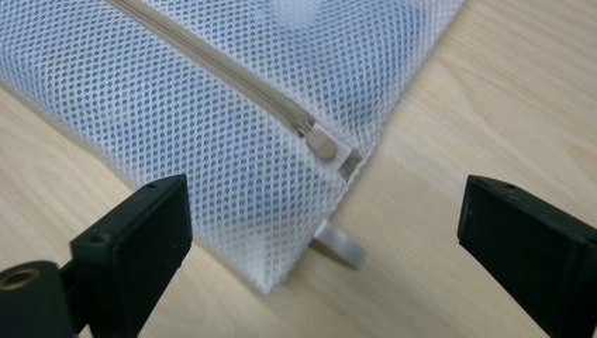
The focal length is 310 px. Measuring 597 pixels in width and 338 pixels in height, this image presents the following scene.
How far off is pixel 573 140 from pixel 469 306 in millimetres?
113

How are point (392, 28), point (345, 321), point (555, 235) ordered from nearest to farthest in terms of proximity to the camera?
point (555, 235) → point (345, 321) → point (392, 28)

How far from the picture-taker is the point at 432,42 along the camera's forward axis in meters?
0.18

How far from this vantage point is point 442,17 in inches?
7.12

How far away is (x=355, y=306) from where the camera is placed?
15.7 centimetres

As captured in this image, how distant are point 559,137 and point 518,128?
0.075ft

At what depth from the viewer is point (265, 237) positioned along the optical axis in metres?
0.15

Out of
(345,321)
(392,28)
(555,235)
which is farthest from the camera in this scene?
(392,28)

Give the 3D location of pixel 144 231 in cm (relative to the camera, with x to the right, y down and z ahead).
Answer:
(-3.4, 1.4, 6.7)

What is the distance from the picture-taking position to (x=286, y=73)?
16.8cm

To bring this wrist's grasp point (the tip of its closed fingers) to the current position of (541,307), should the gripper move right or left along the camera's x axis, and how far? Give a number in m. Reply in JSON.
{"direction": "right", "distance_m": 0.046}

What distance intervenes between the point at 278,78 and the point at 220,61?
3.3cm

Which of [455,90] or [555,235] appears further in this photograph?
[455,90]

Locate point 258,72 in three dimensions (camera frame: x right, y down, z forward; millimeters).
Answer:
(-22, -53, 167)

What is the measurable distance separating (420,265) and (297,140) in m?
0.09

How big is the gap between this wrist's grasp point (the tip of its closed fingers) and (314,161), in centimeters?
4.6

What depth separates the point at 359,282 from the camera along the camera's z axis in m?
0.16

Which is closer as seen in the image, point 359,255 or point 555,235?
point 555,235

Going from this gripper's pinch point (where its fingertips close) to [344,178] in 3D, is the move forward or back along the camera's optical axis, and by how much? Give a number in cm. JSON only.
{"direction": "forward", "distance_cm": 4.8}

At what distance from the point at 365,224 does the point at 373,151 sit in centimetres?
4.2

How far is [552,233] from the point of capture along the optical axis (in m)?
0.06

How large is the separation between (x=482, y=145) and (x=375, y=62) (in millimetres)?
78

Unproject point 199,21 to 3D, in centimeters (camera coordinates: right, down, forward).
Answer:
(-5.6, -8.4, 17.3)

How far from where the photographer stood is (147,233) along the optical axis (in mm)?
69

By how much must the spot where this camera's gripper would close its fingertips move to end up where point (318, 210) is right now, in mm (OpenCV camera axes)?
(2, 14, 42)

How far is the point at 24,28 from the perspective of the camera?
0.17 metres

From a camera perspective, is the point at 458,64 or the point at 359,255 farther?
the point at 458,64
